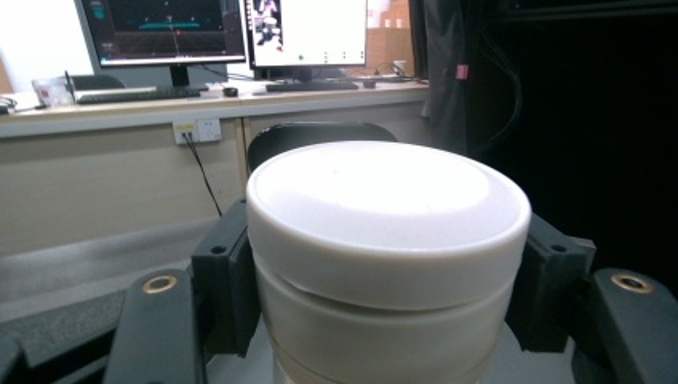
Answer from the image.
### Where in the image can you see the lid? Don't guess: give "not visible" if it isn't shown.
(x=387, y=220)

